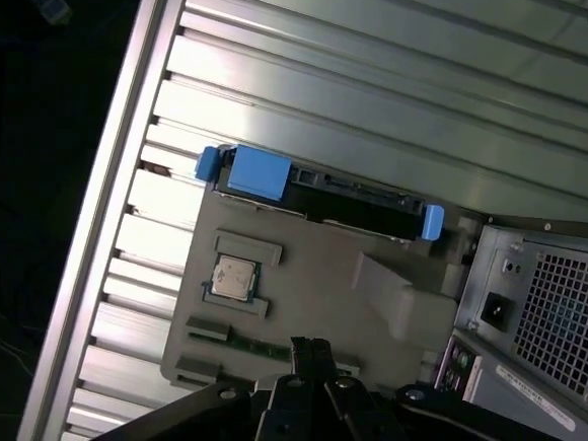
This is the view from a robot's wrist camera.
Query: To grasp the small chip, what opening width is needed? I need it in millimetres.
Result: 33 mm
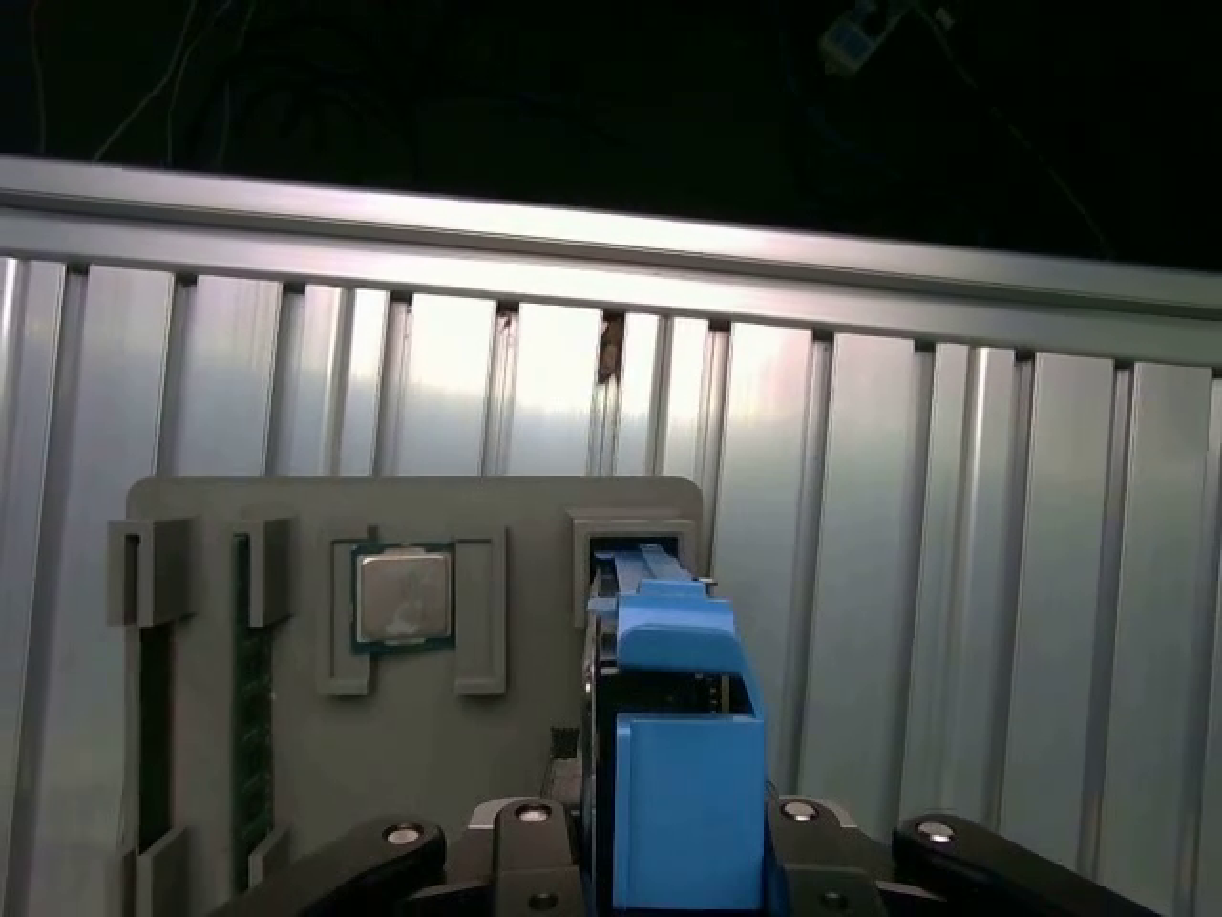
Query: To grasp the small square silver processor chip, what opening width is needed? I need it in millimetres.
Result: 32 mm
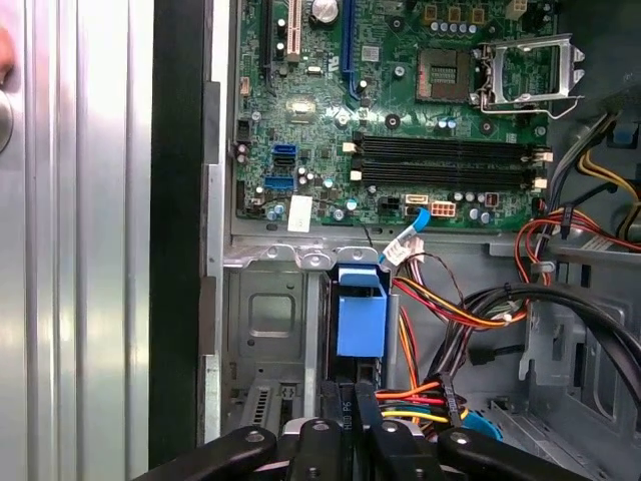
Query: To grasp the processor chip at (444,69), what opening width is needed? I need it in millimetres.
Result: 41 mm
